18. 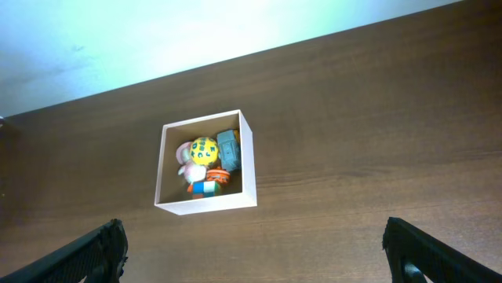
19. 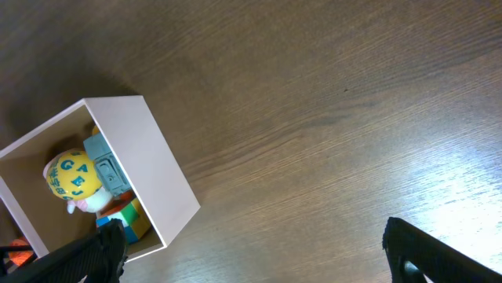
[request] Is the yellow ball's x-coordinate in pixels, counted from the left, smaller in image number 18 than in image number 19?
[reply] No
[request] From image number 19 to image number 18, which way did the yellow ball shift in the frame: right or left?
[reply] Right
